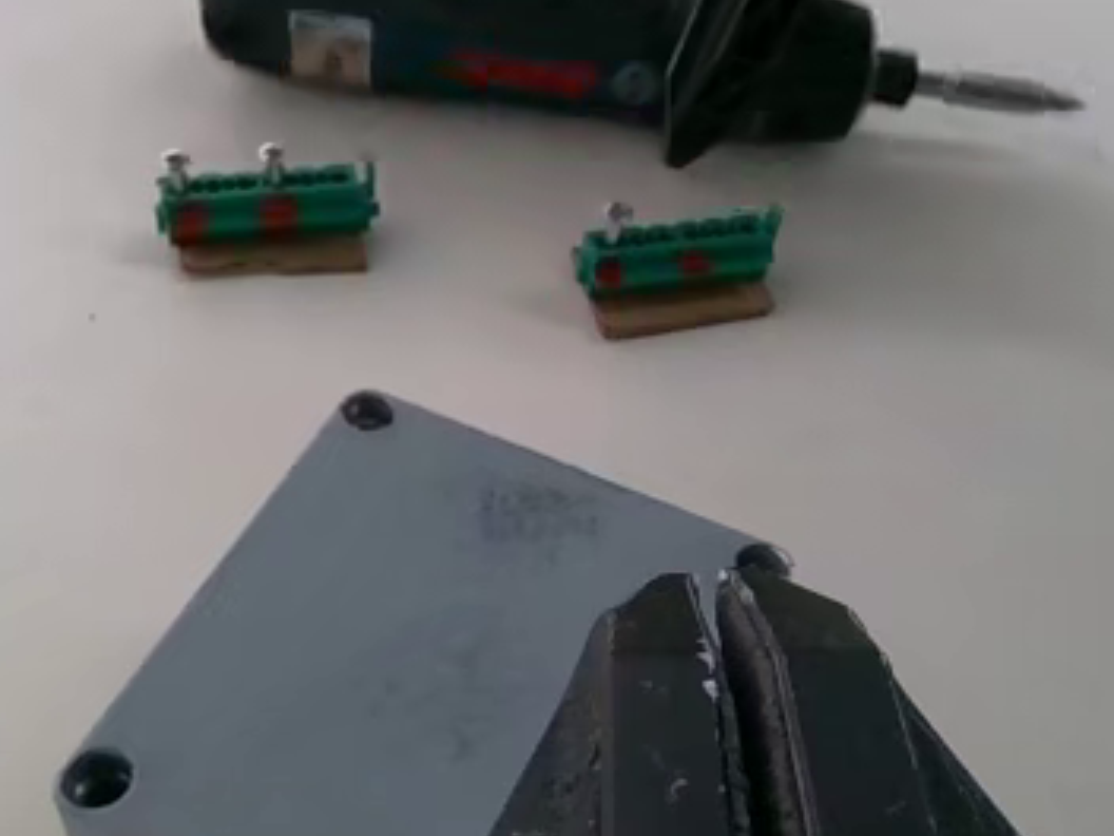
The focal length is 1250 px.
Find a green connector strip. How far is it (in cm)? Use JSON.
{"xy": [719, 248], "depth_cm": 26.4}
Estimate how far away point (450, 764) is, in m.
0.14
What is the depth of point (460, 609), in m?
0.15
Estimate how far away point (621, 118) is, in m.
0.31
